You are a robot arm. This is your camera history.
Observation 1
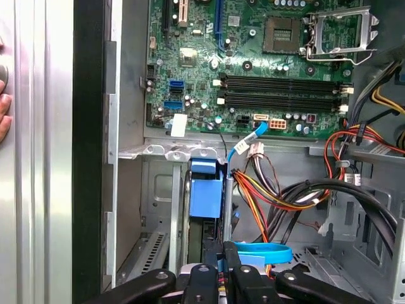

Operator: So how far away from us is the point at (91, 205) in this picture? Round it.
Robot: 0.16 metres
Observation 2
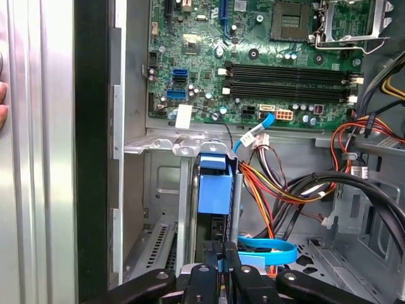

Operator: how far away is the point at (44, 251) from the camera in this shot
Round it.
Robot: 0.35 metres
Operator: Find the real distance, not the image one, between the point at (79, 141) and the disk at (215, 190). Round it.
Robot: 0.09 metres
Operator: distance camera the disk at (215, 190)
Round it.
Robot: 0.17 metres
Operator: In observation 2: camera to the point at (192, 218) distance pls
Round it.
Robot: 0.18 metres
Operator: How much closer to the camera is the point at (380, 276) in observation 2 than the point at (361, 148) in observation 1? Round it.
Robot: 0.04 metres
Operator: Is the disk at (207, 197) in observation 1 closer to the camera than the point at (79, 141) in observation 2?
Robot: nope
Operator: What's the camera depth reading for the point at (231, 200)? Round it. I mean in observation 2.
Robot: 0.18 metres
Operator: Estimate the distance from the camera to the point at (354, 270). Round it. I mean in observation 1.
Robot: 0.27 metres
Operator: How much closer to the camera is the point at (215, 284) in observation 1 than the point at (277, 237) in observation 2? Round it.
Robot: 0.23 metres
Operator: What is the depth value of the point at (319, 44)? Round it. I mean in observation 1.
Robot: 0.29 metres
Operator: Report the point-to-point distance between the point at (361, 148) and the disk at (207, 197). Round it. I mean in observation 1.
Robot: 0.21 metres
